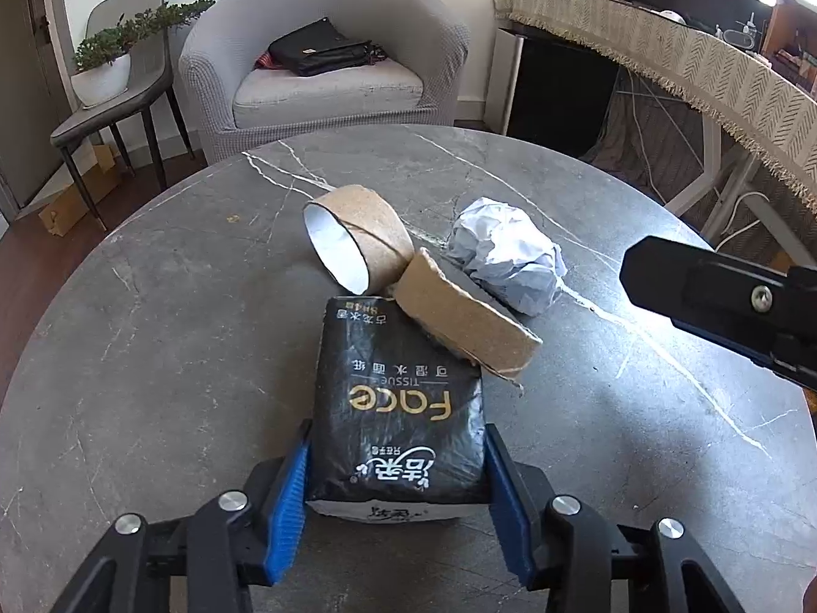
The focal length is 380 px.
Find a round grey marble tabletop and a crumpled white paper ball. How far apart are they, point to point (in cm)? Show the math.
Round grey marble tabletop: at (155, 358), depth ≈ 14.3 cm
Crumpled white paper ball: at (508, 263), depth ≈ 12.5 cm
Offset in the image plane ≈ 15.0 cm
Depth offset = 14.3 − 12.5 = 1.8 cm
Straight-line distance = √(offset in the image plane² + depth offset²) = √(15.0² + 1.8²) = 15.1 cm
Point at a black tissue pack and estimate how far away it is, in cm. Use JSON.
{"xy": [397, 419], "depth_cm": 10.6}
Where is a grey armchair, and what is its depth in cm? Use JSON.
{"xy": [330, 98], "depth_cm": 76.4}
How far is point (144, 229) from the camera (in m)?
0.195
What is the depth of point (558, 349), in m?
0.152
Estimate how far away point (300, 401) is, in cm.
13.6
